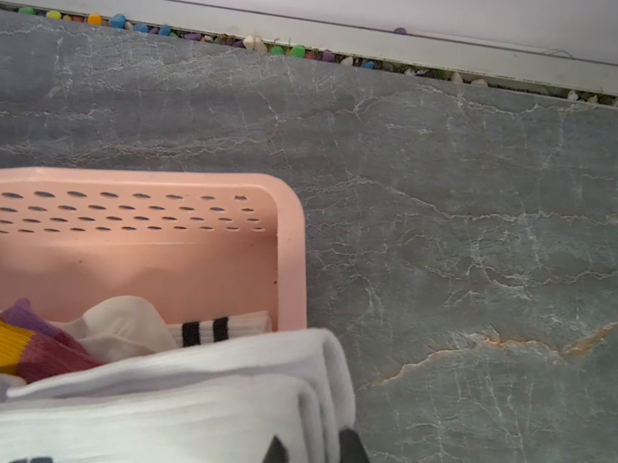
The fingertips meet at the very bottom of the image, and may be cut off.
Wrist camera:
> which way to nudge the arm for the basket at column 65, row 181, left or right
left
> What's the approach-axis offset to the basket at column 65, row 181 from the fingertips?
9.1 cm
